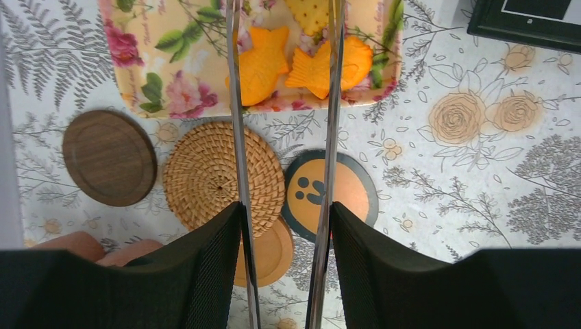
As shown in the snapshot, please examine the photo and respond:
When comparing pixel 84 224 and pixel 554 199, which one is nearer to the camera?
pixel 554 199

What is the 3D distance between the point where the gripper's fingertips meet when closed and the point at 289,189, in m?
0.104

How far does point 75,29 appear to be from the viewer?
0.237 m

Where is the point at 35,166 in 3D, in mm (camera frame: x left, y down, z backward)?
(249, -1, -282)

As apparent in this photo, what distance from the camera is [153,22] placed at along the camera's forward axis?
22.4 cm

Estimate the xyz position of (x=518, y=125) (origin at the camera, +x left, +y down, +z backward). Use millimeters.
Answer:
(-168, -32, -216)

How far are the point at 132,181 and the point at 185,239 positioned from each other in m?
0.202

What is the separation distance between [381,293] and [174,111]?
8.48 inches

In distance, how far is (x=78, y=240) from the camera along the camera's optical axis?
283 millimetres

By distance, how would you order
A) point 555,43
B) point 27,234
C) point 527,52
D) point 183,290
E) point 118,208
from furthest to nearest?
1. point 27,234
2. point 118,208
3. point 527,52
4. point 555,43
5. point 183,290

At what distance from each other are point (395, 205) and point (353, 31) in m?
0.141

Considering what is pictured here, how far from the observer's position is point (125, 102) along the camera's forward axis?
231 mm

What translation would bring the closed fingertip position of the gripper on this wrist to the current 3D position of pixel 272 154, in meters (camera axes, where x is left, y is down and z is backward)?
(0.014, -0.029, -0.089)

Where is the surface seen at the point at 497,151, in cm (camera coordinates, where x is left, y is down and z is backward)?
(-15.7, -1.2, -22.3)

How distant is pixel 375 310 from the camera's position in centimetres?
7.0

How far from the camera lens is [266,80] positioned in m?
0.209

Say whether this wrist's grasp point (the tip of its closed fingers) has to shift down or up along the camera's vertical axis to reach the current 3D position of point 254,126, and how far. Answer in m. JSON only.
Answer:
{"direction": "up", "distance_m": 0.052}

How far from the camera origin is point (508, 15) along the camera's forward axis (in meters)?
0.179

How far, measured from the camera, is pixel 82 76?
0.248 m

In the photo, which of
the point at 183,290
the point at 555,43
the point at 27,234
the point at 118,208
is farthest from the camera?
the point at 27,234

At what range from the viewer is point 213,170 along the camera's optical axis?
0.246 meters

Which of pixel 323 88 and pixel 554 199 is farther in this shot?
pixel 554 199

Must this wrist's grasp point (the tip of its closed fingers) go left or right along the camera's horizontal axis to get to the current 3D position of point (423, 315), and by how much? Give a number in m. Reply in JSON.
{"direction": "right", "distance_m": 0.026}

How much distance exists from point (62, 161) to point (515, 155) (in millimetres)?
392

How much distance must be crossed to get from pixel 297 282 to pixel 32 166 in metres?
0.279

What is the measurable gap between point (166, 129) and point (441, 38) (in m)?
0.225

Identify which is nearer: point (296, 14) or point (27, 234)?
point (296, 14)
